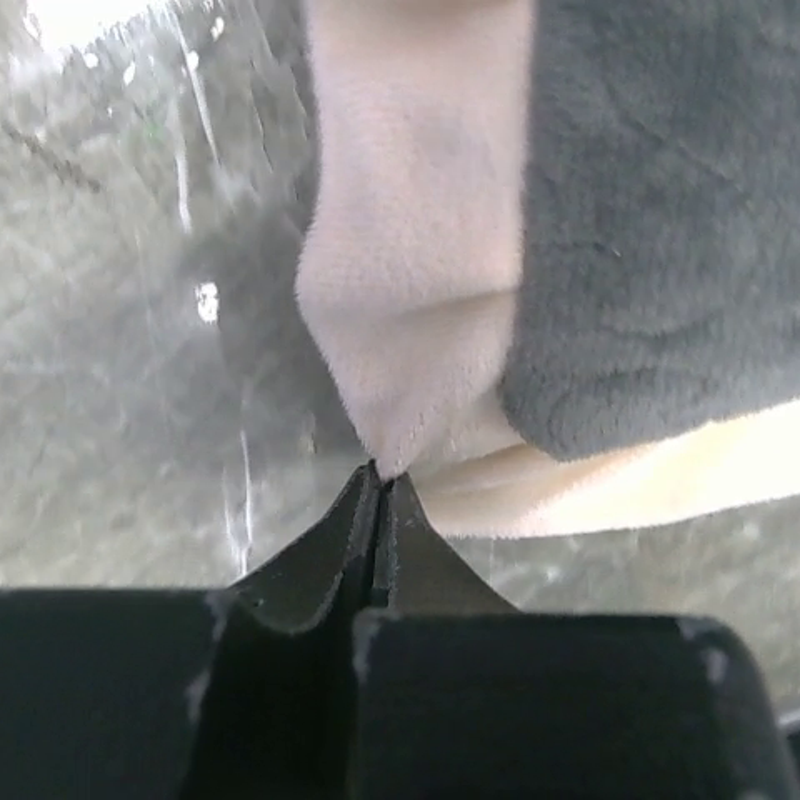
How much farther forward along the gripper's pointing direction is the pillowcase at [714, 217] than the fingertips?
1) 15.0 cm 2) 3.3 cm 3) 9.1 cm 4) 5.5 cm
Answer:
2
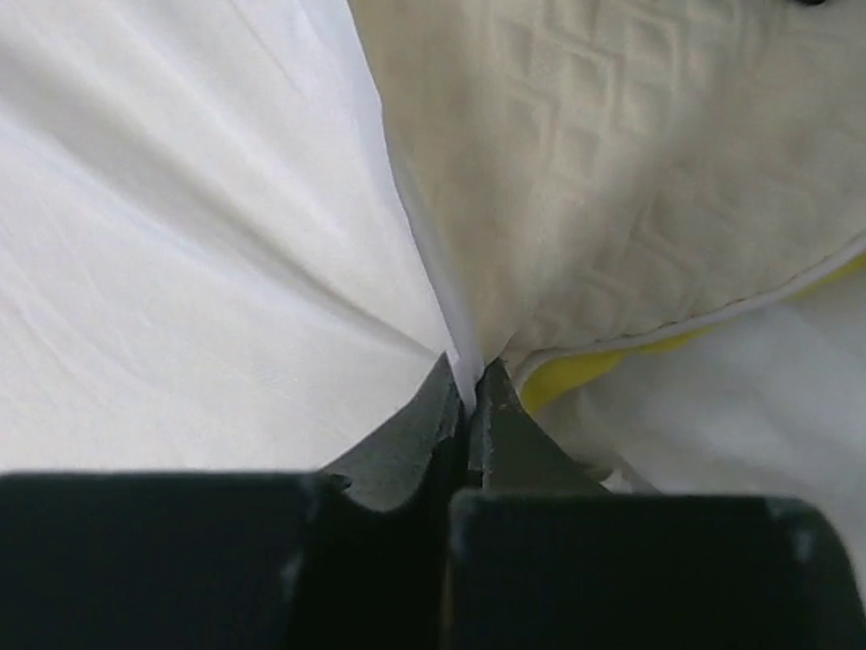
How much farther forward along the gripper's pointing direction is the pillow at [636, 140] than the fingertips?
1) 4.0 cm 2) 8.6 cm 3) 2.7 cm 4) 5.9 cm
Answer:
1
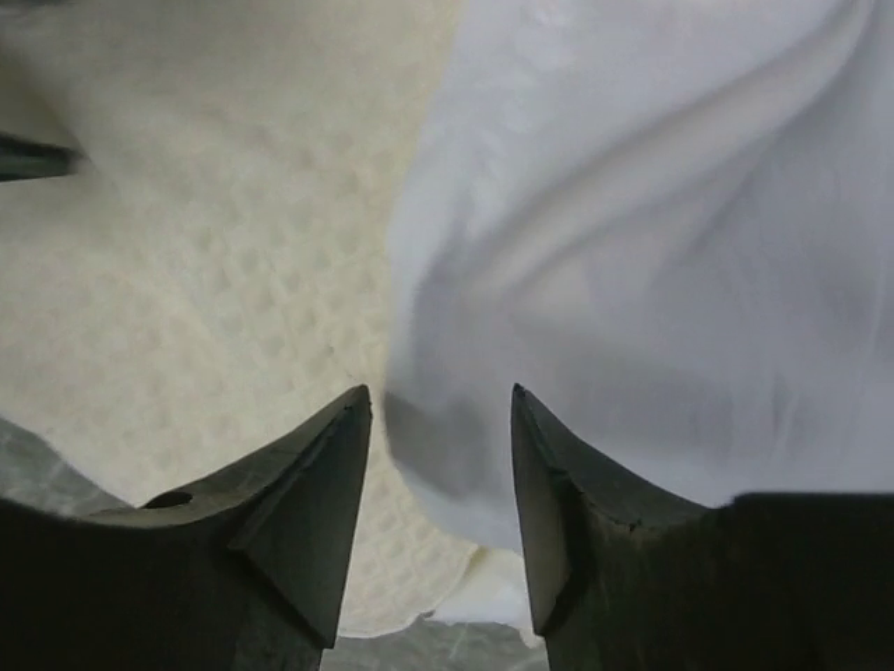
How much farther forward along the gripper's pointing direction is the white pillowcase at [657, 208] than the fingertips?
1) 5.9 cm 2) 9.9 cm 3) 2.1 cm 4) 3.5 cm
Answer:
1
